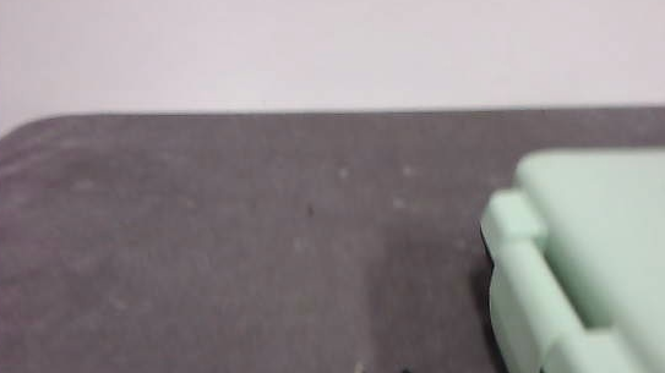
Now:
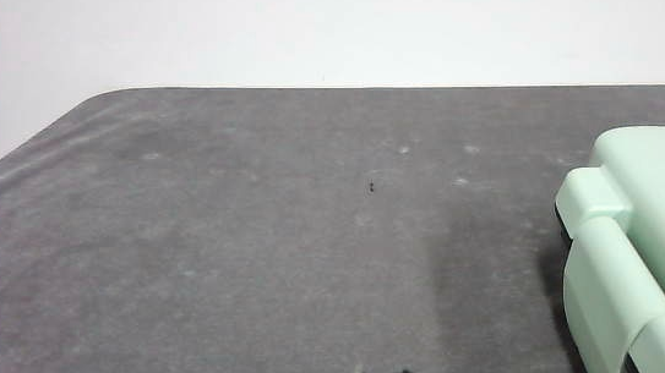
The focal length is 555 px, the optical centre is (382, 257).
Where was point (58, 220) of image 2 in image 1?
out of view
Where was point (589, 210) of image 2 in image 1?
[509, 233]
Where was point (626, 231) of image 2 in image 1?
[542, 251]
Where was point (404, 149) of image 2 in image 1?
[343, 173]
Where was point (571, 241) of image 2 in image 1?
[493, 262]
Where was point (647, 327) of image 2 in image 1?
[557, 343]
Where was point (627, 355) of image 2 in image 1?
[541, 370]
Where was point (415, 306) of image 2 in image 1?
[351, 328]
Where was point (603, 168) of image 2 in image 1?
[522, 191]
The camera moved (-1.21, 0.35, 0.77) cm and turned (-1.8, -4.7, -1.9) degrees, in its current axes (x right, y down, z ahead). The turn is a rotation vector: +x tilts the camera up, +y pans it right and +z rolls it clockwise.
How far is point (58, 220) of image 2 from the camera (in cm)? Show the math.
In image 1: out of view, so can't triangulate
Estimated depth ≈ 41.3 cm
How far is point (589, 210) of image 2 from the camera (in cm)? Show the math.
In image 1: (509, 233)
Lens distortion: small
With the camera's turn undone = (509, 233) rotated by (1.8, 4.7, 1.9) degrees = (559, 220)
Parallax in x = 559 - 589 = -30 px
Pixels from centre = 559 - 382 = 177 px
Depth = (focal length * move right - pixels from centre * move ahead) / parallax = (555 * (-1.21) - 177 * 0.77) / (-30) = (-671.55 - 136.29) / (-30) = -807.84 / (-30) = 26.9 cm
